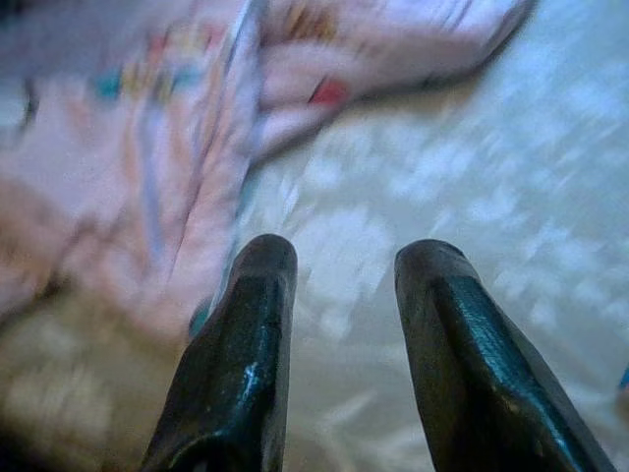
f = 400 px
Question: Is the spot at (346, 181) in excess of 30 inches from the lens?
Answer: No.

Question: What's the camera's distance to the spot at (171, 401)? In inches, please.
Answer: 2.4 inches.

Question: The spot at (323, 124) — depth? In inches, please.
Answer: 20.6 inches.

